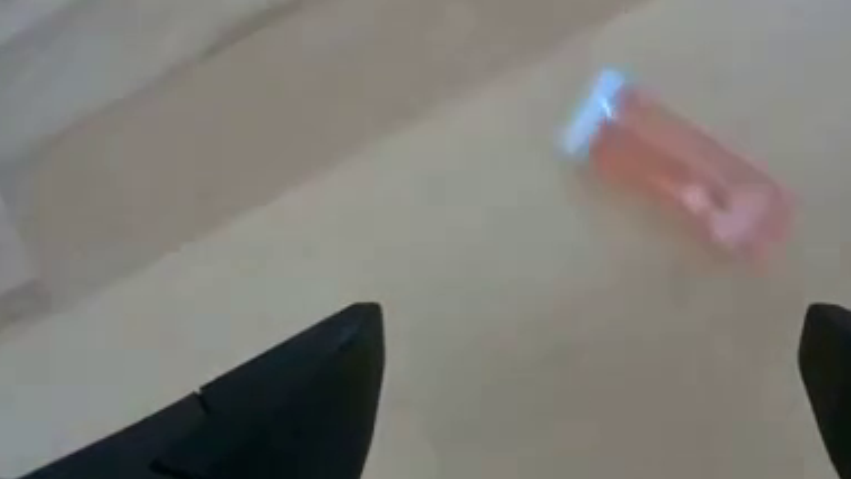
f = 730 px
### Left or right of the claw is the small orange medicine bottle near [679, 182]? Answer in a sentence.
Relative to the gripper, the small orange medicine bottle near [679, 182] is on the right.

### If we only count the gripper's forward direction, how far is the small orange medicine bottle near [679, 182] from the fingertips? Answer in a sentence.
In the pointing direction, the distance still to close between the jaws and the small orange medicine bottle near [679, 182] is 10.5 cm.

